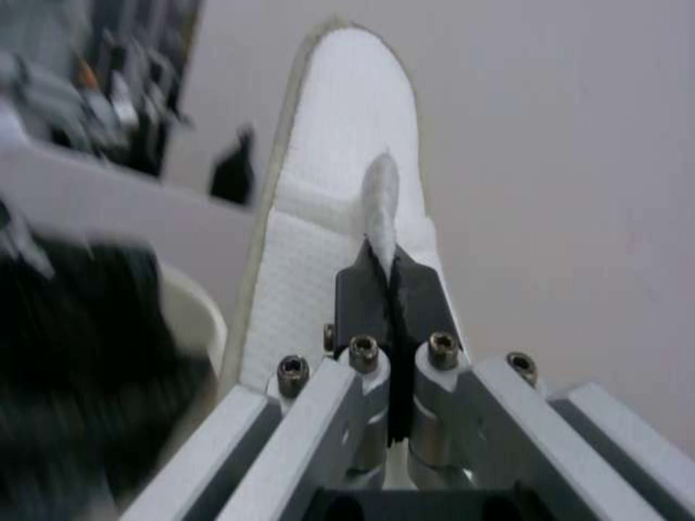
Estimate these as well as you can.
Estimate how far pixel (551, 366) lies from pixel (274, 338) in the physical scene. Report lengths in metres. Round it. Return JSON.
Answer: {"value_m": 0.90}
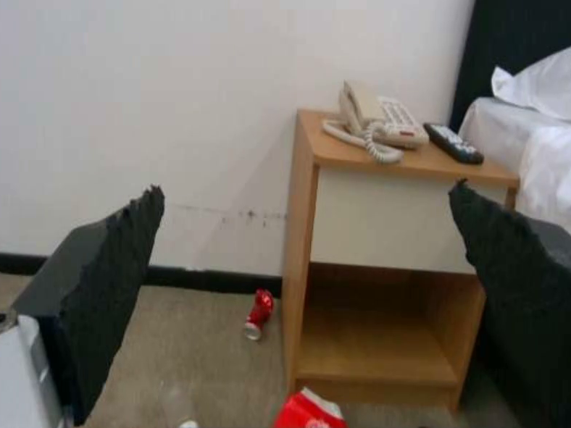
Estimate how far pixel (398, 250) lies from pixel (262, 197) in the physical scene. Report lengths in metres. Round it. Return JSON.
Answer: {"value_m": 0.43}
